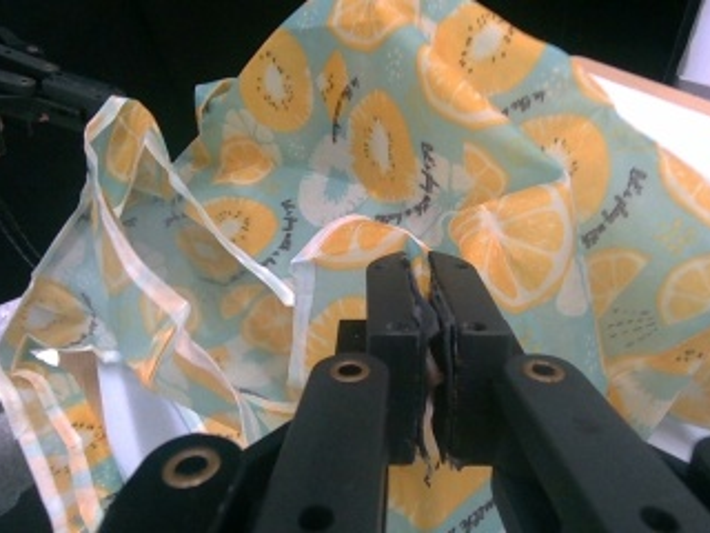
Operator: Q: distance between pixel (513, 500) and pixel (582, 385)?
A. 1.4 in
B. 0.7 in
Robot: B
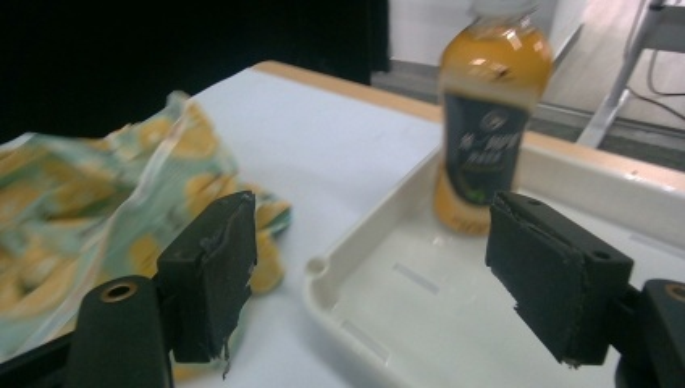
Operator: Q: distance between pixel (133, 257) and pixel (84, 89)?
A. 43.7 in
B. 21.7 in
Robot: A
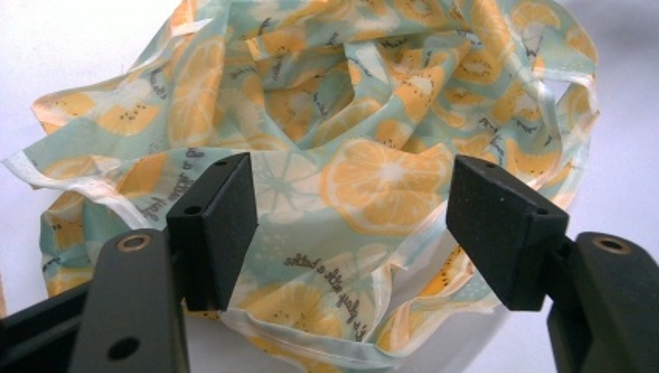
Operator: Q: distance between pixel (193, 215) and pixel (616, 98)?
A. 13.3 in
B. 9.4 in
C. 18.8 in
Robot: A
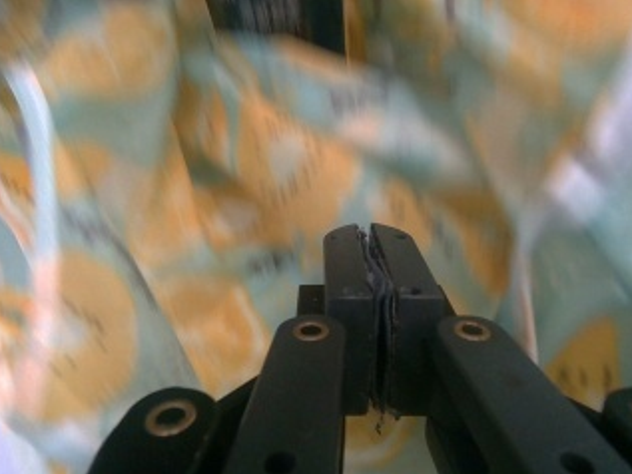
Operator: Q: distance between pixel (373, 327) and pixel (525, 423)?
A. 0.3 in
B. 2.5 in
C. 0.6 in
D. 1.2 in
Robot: D
